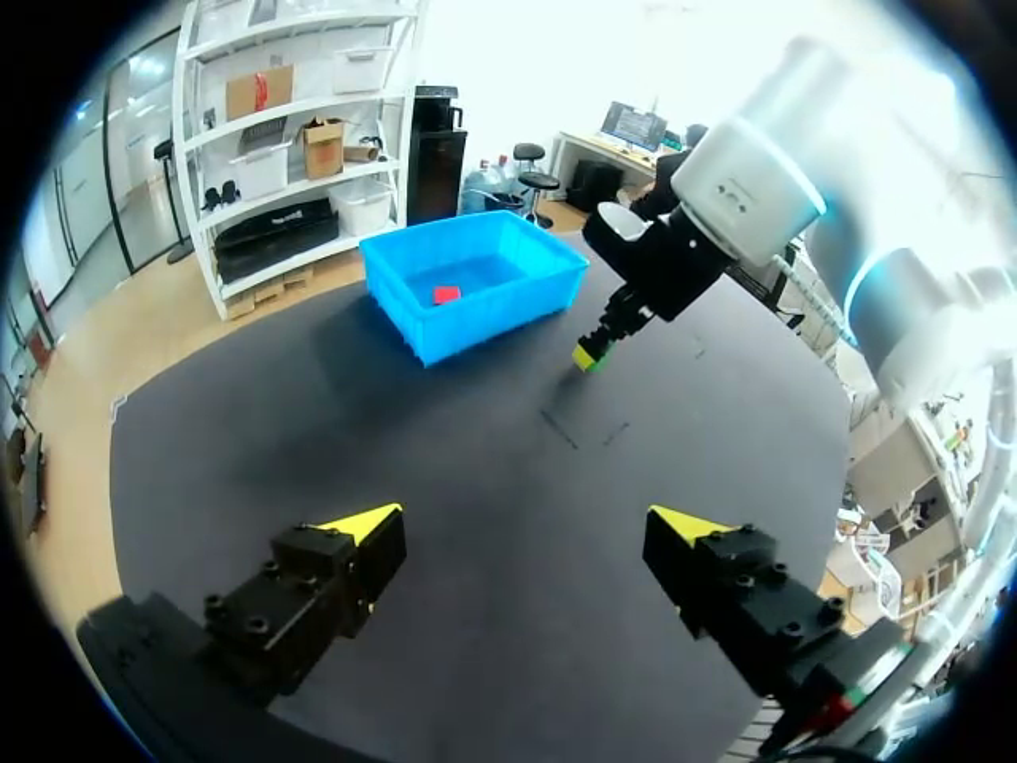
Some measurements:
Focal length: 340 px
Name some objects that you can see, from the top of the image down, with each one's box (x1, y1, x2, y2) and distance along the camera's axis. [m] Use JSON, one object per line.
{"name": "cardboard box", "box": [304, 118, 343, 180], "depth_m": 0.921}
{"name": "black cabinet", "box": [407, 129, 467, 226], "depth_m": 1.555}
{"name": "white desk", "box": [545, 130, 671, 200], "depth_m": 1.946}
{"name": "black stool", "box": [513, 143, 561, 229], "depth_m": 1.969}
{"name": "water bottle", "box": [499, 154, 521, 196], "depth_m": 2.031}
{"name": "water bottle", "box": [491, 154, 510, 194], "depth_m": 1.969}
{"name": "water bottle", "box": [459, 159, 491, 215], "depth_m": 1.948}
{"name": "black case", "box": [567, 161, 623, 213], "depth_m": 2.439}
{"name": "water bottle", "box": [483, 162, 505, 194], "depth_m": 1.930}
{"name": "white plastic storage box", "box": [327, 178, 392, 237], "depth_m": 1.399}
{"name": "black case", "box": [215, 199, 338, 283], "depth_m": 1.148}
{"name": "blue plastic bin", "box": [361, 211, 588, 366], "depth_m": 0.455}
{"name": "white metal shelf", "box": [219, 221, 397, 300], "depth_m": 1.466}
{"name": "red block", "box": [434, 286, 461, 305], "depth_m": 0.344}

